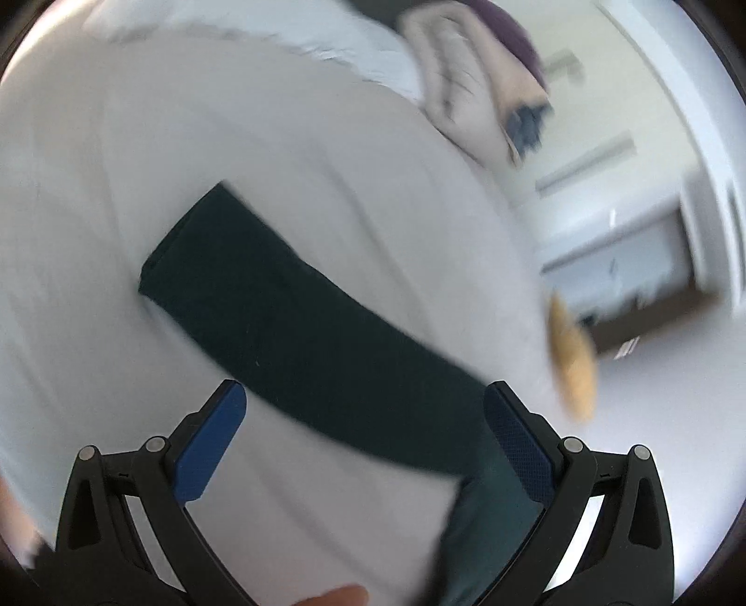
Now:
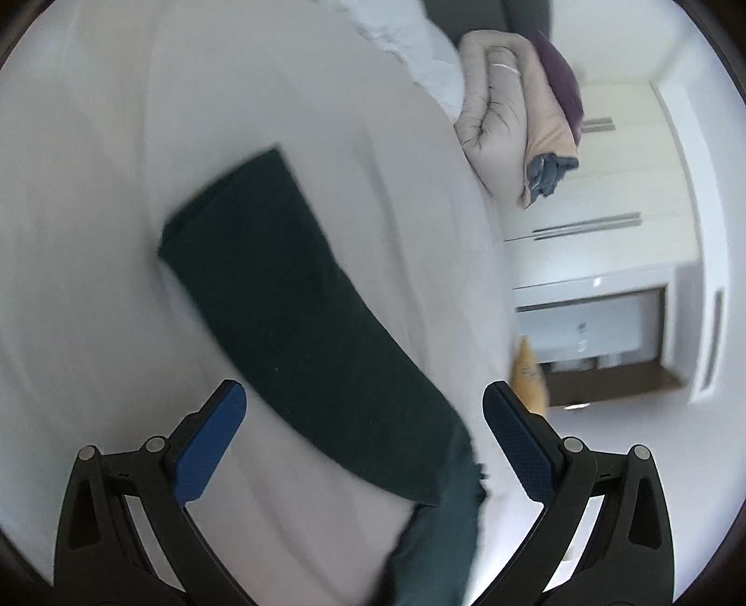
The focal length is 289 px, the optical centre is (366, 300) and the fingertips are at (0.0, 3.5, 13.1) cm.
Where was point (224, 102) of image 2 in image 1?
[170, 156]
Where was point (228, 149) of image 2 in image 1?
[185, 197]
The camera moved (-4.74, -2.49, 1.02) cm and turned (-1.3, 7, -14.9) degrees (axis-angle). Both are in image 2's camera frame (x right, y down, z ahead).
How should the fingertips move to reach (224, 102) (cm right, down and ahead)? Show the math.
Match in image 1: (170, 156)
Lens distortion: too large to triangulate
Depth by eye ≈ 13.6 cm
Right of the camera ≈ -9.1 cm
Down from the camera ≈ -12.8 cm
From the fingertips = (right, down, depth) - fingertips = (-9.1, -12.8, 13.6) - (0.0, 3.5, 13.1) = (-9.1, -16.3, 0.5) cm
Is that point where the fingertips would close? no
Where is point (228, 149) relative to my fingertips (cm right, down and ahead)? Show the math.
Match in image 1: (185, 197)
Lens distortion: too large to triangulate
Depth by eye ≈ 14.1 cm
Right of the camera ≈ -8.2 cm
Down from the camera ≈ -9.0 cm
From the fingertips = (right, down, depth) - fingertips = (-8.2, -9.0, 14.1) - (0.0, 3.5, 13.1) = (-8.2, -12.5, 1.0) cm
Is that point where the fingertips would close? no
